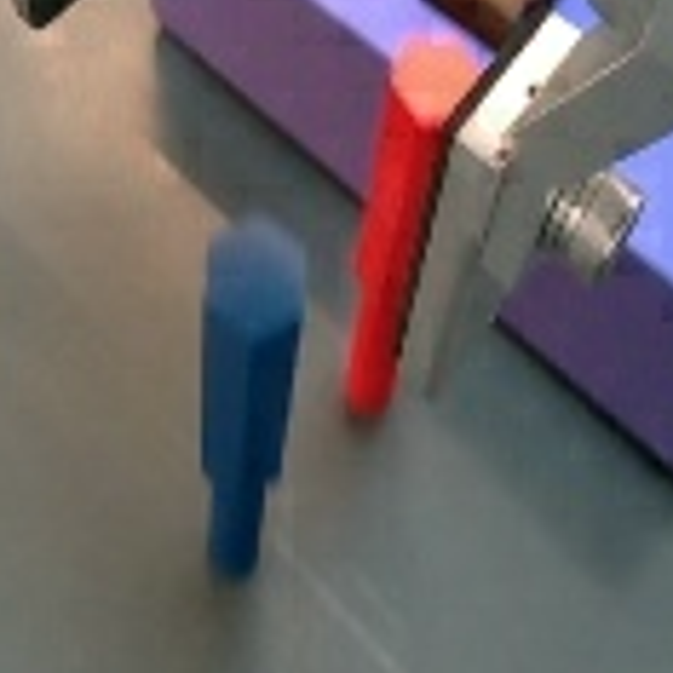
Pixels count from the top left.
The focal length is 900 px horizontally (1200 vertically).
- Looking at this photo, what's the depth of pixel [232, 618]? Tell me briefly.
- Along the camera's viewing axis, pixel [232, 618] is 25.1 centimeters out.
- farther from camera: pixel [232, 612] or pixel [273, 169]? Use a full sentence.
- Of pixel [232, 612] and pixel [273, 169], the one with the larger depth is pixel [273, 169].
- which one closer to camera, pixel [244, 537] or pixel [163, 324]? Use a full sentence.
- In the comparison between pixel [244, 537] and pixel [163, 324], the closer to the camera is pixel [244, 537].
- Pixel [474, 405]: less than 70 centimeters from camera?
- Yes.
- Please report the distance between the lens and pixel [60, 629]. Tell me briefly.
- The distance from the camera to pixel [60, 629] is 24.2 centimeters.
